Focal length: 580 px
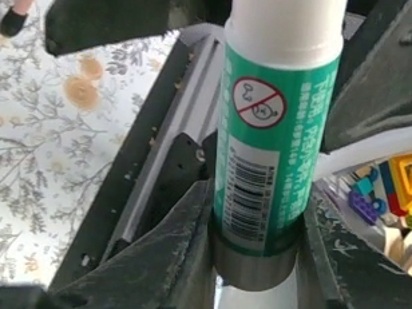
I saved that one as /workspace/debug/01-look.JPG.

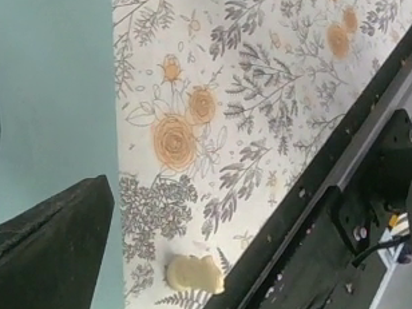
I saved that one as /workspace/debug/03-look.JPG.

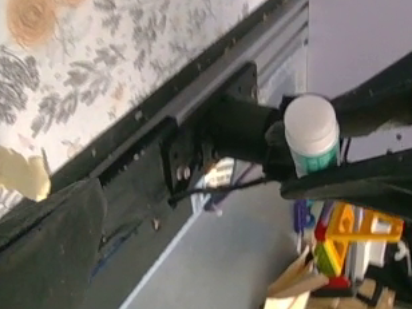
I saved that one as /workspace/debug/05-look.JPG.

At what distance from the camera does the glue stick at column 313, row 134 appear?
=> About 198 millimeters.
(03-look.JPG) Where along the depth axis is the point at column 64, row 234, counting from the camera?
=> About 120 millimeters from the camera.
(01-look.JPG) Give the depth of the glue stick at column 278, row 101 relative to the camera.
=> I'd estimate 91 millimeters.
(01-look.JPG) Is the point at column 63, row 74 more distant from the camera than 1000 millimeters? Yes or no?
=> no
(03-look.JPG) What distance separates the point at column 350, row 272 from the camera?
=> 552 millimeters from the camera.
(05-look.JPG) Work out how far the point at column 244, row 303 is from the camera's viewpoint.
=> Approximately 825 millimeters.
